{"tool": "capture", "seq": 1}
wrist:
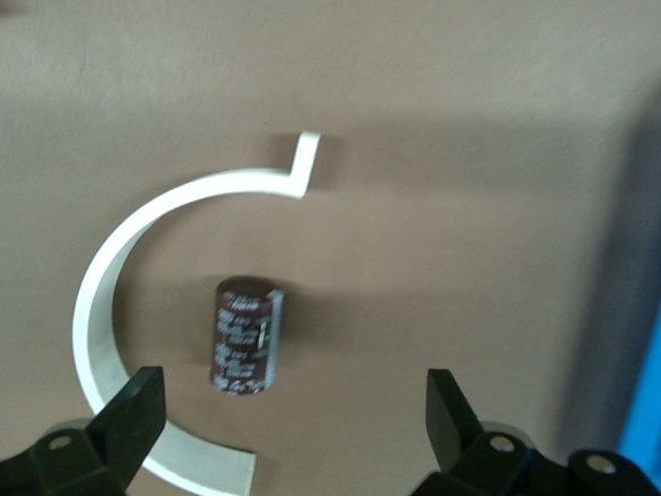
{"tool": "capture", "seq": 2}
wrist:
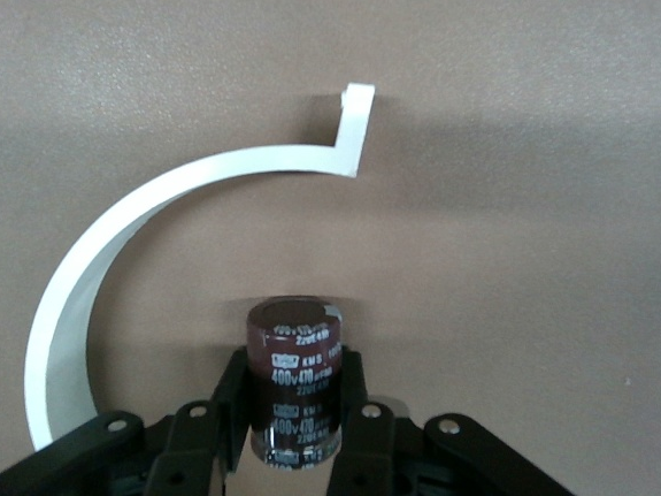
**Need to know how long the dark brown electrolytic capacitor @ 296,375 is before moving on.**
The real-world length of the dark brown electrolytic capacitor @ 296,375 comes to approximately 0.053 m.

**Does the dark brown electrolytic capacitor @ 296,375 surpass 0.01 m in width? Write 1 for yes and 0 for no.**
1

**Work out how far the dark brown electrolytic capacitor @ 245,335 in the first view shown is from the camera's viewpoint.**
Measured from the camera, the dark brown electrolytic capacitor @ 245,335 in the first view shown is 0.191 m away.

